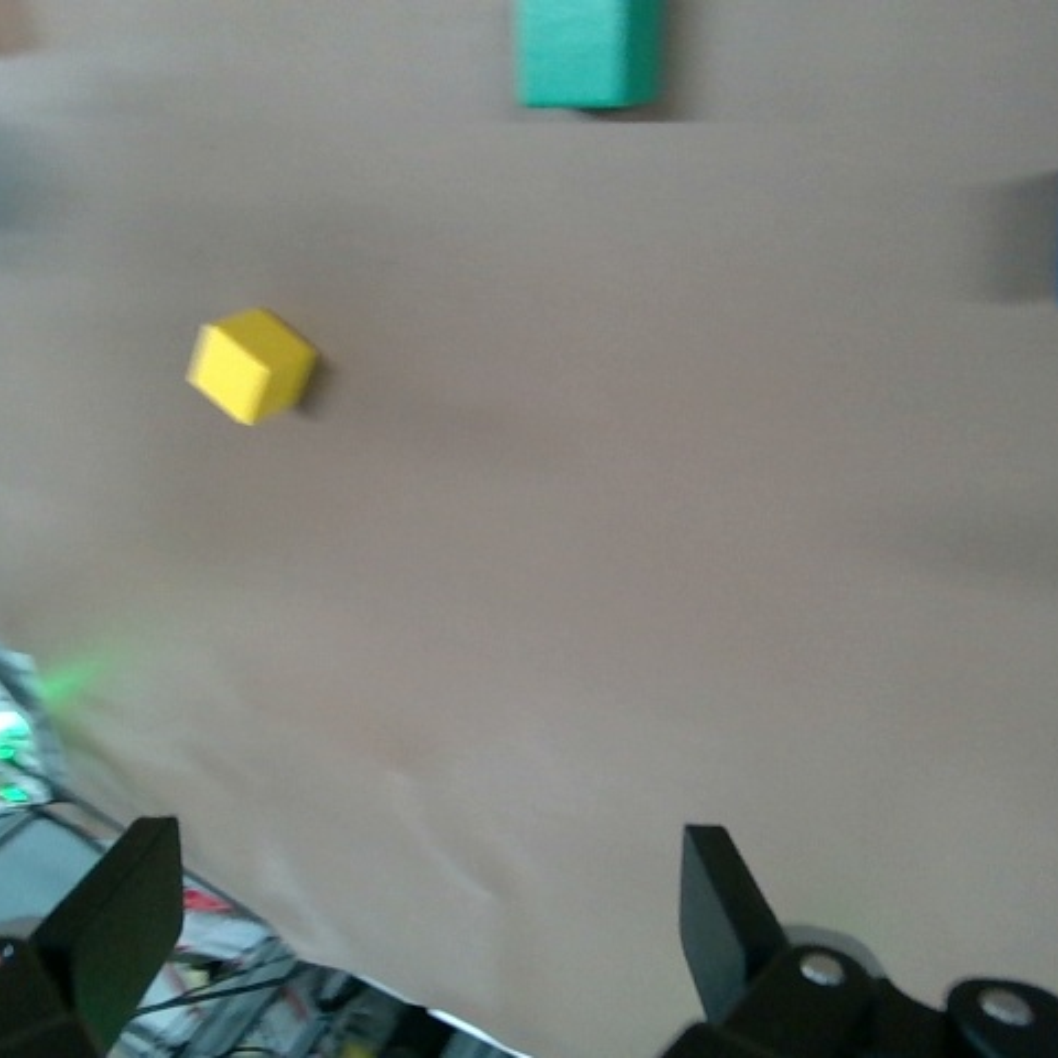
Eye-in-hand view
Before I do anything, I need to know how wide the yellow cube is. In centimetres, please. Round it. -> around 7 centimeters
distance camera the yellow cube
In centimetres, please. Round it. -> around 53 centimeters
